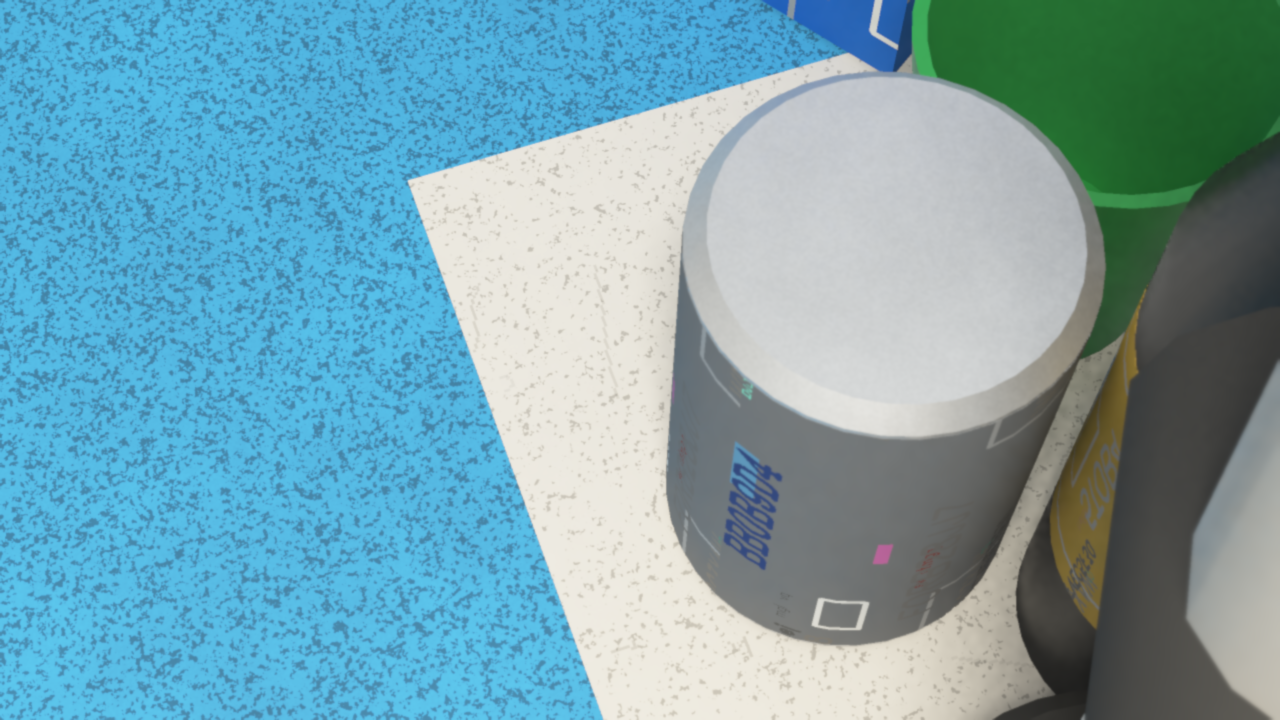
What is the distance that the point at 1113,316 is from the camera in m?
0.463

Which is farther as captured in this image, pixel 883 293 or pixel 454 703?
pixel 454 703

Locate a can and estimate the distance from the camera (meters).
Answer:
(870,349), 0.363 meters

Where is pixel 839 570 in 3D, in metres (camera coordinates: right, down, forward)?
(0.038, 0.040, 0.414)

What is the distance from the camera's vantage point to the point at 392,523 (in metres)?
0.467

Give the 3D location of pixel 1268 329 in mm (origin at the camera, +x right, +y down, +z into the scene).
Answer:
(80, -4, 273)

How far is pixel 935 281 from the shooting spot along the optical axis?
370 millimetres

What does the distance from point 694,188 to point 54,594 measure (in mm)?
174

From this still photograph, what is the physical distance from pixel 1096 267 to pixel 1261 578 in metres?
0.147

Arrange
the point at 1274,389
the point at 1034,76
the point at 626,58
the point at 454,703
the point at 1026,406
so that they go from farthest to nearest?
the point at 626,58
the point at 1034,76
the point at 454,703
the point at 1026,406
the point at 1274,389

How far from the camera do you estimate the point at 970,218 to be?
37.6 centimetres

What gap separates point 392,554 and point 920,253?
14.9cm

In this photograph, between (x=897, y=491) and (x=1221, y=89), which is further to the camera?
(x=1221, y=89)

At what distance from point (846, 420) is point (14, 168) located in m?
0.240

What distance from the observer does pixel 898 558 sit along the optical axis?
0.409 m

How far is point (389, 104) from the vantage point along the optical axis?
51.7 centimetres

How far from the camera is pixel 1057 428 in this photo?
480 millimetres

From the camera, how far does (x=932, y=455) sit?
1.208 ft
